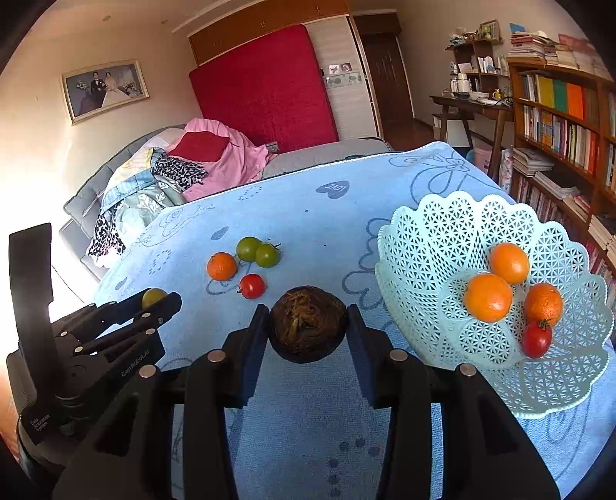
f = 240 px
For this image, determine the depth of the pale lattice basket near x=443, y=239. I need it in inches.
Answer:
8.0 in or so.
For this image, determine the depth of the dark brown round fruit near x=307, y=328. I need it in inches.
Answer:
4.1 in or so.
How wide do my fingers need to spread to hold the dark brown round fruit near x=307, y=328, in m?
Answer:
Looks like 0.038 m.
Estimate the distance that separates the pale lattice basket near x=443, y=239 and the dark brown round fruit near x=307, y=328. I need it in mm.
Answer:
Looks like 173 mm.
